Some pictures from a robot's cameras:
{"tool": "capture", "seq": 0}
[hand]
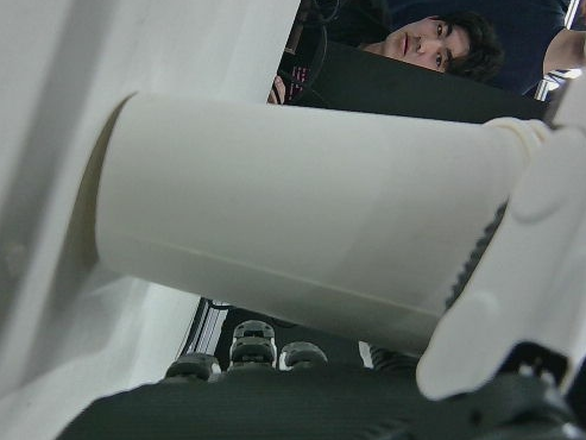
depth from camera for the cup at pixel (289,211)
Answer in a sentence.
From the viewpoint of this photo, the cup at pixel (289,211) is 14.9 centimetres away.
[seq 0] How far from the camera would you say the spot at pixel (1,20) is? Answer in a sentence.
The depth at the spot at pixel (1,20) is 9.9 centimetres.
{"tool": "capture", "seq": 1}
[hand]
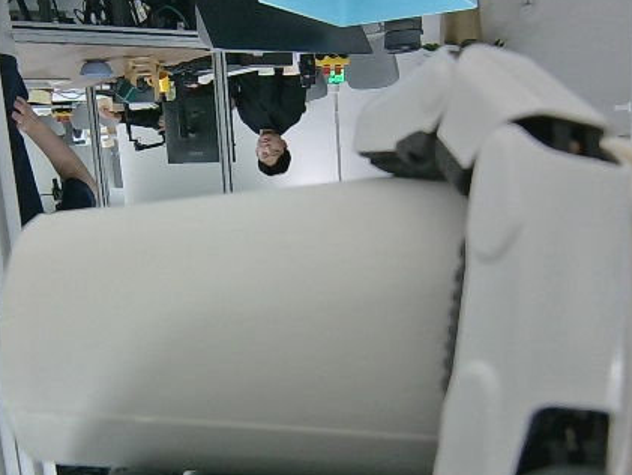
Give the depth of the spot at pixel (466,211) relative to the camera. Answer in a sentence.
The spot at pixel (466,211) lies at roughly 11.1 centimetres from the camera.
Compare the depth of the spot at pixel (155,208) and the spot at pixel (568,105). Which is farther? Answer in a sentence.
Of the spot at pixel (155,208) and the spot at pixel (568,105), the camera is farther from the spot at pixel (155,208).
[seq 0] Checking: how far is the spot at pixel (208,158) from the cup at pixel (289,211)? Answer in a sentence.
Going straight from the spot at pixel (208,158) to the cup at pixel (289,211) covers 2.9 centimetres.
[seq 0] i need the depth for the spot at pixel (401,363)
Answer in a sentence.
Measured from the camera, the spot at pixel (401,363) is 15.0 centimetres away.
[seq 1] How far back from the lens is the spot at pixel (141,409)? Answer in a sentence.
The picture puts the spot at pixel (141,409) at a depth of 11.7 centimetres.
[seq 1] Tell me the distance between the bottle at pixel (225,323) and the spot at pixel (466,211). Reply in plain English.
Straight-line distance, the bottle at pixel (225,323) to the spot at pixel (466,211): 4.2 centimetres.
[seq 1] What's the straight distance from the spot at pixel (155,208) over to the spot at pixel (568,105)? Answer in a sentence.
The straight-line distance between the spot at pixel (155,208) and the spot at pixel (568,105) is 7.2 centimetres.
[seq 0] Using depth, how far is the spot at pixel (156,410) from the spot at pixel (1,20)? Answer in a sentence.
In the real scene, the spot at pixel (156,410) and the spot at pixel (1,20) are separated by 7.7 centimetres, point to point.
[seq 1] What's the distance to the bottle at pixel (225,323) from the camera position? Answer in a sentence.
The z-distance from the camera to the bottle at pixel (225,323) is 11.3 centimetres.
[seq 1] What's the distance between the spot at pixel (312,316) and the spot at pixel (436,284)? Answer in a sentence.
The real-world distance between the spot at pixel (312,316) and the spot at pixel (436,284) is approximately 1.9 centimetres.
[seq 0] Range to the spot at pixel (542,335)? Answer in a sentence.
The spot at pixel (542,335) lies at roughly 8.6 centimetres from the camera.
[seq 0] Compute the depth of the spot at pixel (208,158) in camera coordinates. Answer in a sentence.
The spot at pixel (208,158) has a depth from the camera of 15.7 centimetres.
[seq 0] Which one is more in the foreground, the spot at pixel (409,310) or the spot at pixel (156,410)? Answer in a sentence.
Of the spot at pixel (409,310) and the spot at pixel (156,410), the shallower in depth is the spot at pixel (156,410).
